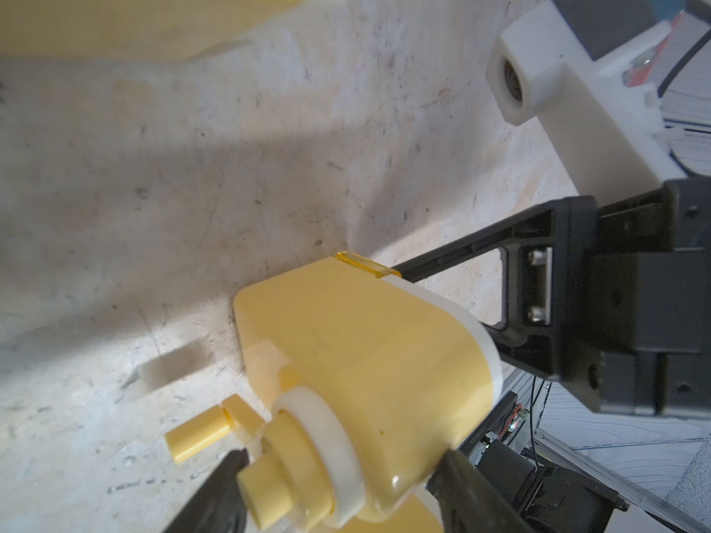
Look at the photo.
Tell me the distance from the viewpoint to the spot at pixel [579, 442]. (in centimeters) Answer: About 65.9 cm.
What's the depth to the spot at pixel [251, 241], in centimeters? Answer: Its depth is about 11.6 cm.
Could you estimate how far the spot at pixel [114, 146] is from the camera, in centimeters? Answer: 7.9 cm or so.
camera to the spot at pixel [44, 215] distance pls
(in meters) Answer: Its depth is about 0.073 m.
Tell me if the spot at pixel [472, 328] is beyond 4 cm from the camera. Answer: Yes
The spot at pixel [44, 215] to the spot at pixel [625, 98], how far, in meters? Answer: 0.191 m
